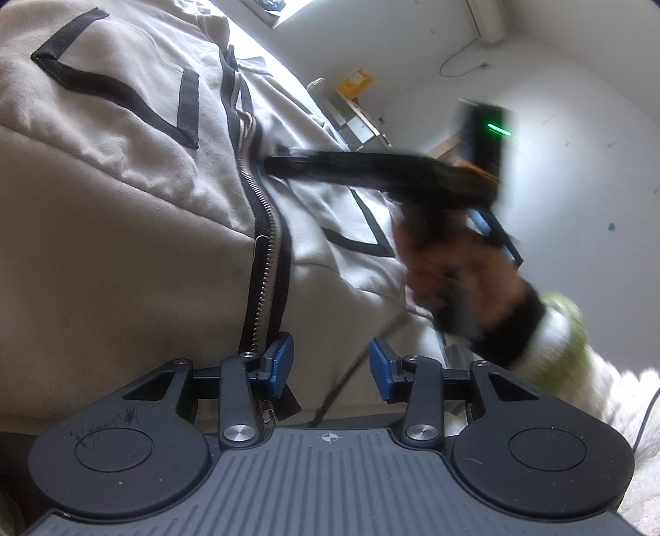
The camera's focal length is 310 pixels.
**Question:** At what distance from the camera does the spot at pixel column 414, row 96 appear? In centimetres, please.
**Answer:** About 224.7cm.

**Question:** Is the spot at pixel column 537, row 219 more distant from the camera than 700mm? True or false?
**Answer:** True

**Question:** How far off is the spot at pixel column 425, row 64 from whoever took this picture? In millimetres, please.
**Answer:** Approximately 2160mm.

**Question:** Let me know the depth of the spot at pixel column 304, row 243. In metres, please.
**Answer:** 0.180m from the camera.

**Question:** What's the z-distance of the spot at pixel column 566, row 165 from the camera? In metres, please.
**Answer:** 1.468m.

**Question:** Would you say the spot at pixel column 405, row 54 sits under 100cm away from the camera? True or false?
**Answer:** False

